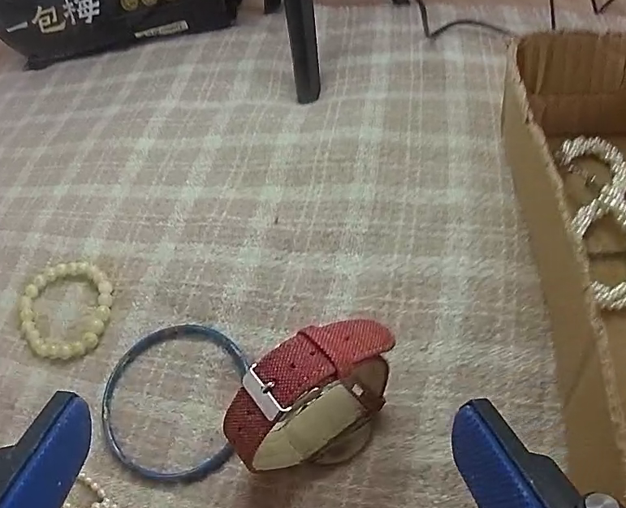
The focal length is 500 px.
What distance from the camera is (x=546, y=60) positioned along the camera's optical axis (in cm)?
21.4

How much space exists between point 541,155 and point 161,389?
0.587 feet

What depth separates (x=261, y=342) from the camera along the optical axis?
21.1 centimetres

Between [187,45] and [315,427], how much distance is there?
32.4cm

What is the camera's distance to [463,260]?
0.706 ft

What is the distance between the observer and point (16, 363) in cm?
22.5

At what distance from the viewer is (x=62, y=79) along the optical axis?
38.9 cm

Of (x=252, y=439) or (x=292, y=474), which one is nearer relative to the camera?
(x=252, y=439)

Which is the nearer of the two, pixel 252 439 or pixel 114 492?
pixel 252 439

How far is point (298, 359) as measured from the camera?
0.15 meters

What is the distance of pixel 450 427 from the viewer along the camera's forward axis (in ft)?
0.57

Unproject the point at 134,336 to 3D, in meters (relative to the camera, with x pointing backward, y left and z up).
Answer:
(-0.224, 0.084, -0.039)

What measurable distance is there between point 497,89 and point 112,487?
29.3 cm

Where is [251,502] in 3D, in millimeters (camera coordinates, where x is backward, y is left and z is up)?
(-171, 22, -93)

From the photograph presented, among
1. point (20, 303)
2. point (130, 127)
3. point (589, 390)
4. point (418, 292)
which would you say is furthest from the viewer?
point (130, 127)

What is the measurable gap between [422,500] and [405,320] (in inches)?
2.93

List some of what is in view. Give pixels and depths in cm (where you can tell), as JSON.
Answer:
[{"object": "cardboard box", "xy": [546, 213], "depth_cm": 17.1}, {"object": "dark blue bangle", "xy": [174, 400]}, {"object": "red-strap watch", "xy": [308, 391], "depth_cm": 14.1}, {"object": "yellow bead bracelet", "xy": [65, 310]}]

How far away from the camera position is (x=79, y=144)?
0.32 m
